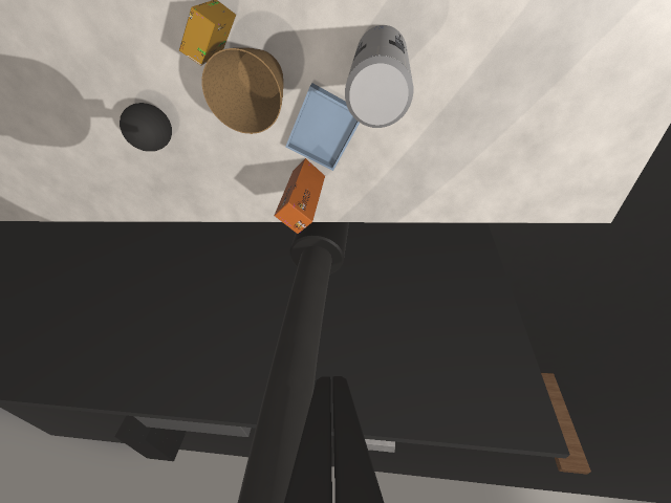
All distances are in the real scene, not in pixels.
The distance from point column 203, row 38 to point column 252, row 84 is 81mm.
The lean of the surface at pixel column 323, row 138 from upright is 90°.
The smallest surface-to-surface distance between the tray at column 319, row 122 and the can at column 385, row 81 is 34mm.
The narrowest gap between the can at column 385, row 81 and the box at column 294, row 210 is 127mm.
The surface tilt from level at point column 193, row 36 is 0°.
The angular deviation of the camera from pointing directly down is 43°.
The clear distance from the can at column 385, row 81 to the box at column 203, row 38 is 129mm.
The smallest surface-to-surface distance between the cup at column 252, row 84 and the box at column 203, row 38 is 7mm.
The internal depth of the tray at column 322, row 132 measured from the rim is 11mm.
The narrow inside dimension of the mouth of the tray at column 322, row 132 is 63mm.
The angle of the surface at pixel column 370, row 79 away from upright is 90°.
